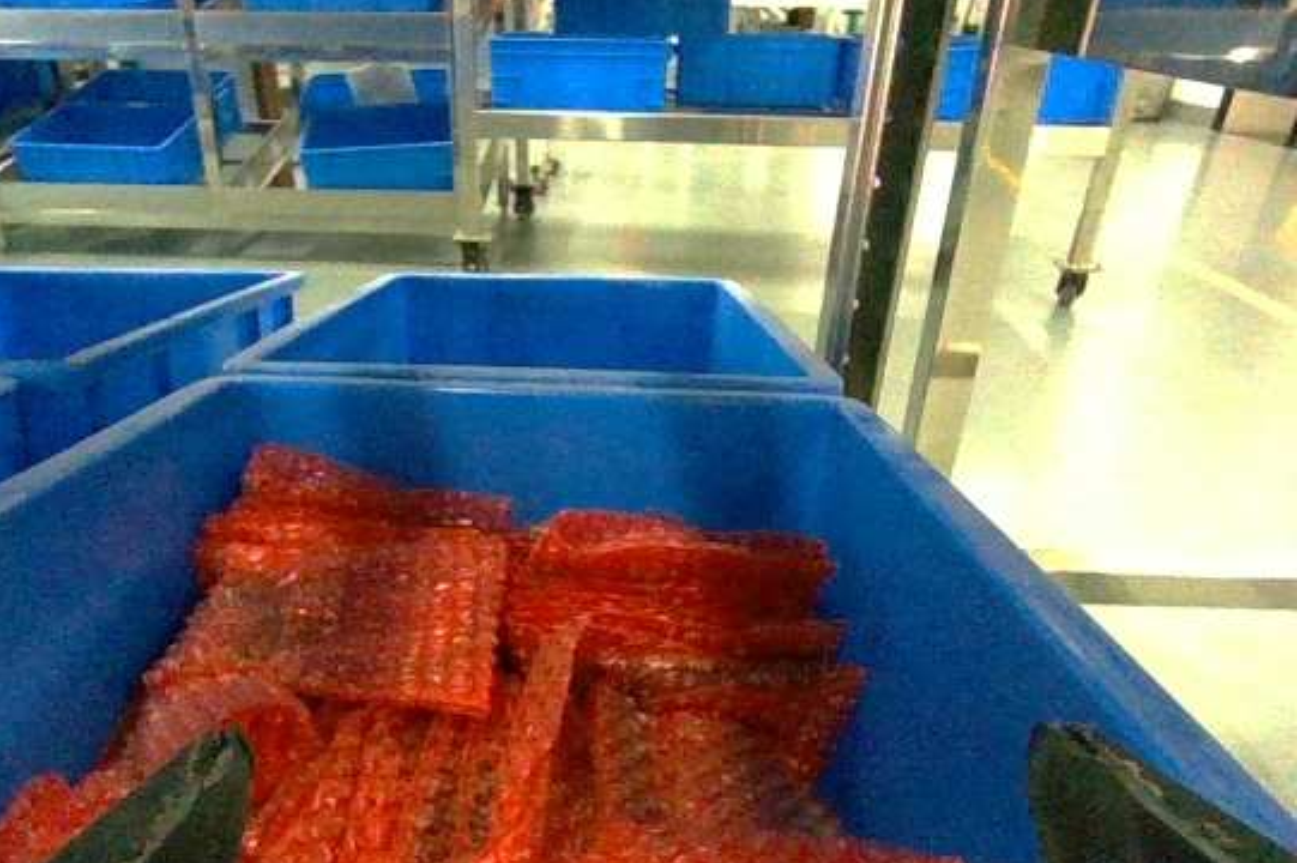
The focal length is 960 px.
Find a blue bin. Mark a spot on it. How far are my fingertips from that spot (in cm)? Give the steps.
Where the fingertips would meet: pixel (632, 767), depth ~ 10.1 cm
Blue bin: pixel (451, 320), depth ~ 95.7 cm
Ahead = object depth - fingertip depth = 95.7 - 10.1 = 85.6 cm
Right of the fingertips ~ -10.4 cm
Down from the fingertips ~ -25.4 cm
Total distance = sqrt(ahead**2 + right**2 + down**2) = sqrt(85.6**2 + (-10.4)**2 + (-25.4)**2) = 89.9 cm
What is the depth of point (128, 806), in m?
0.082
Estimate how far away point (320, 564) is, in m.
0.436
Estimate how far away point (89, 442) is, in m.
0.390
